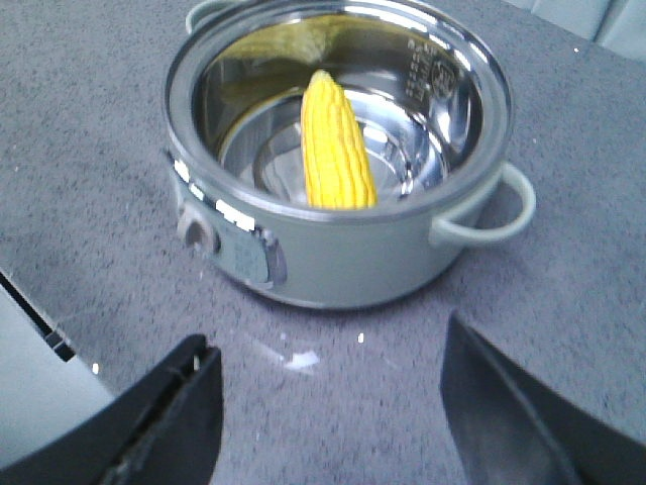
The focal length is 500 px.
The yellow corn at (333, 141) sits twenty-seven centimetres from the gripper's fingertips.
